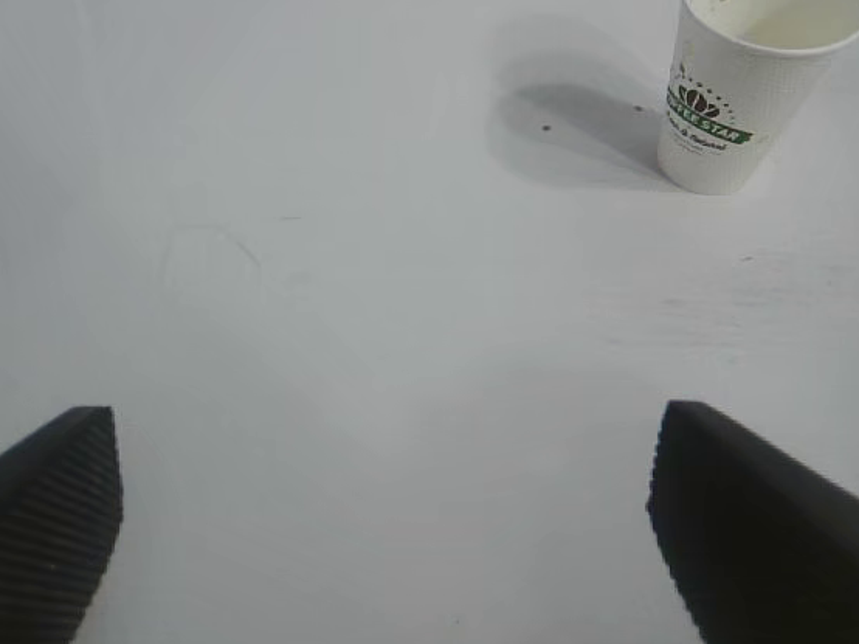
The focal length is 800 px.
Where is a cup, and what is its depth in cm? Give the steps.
Pixel: (768, 13)
Opposite edges: (681, 17), (797, 107)
Size in pixels = √((797 − 681)² + (107 − 17)²) = 147 px
True size ≈ 7.4 cm
Depth = focal length × true size ÷ size in pixels = 800 × 7.4 ÷ 147 = 40.3 cm
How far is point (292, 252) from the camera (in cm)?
44.7
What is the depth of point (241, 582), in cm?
34.5
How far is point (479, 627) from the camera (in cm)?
33.2
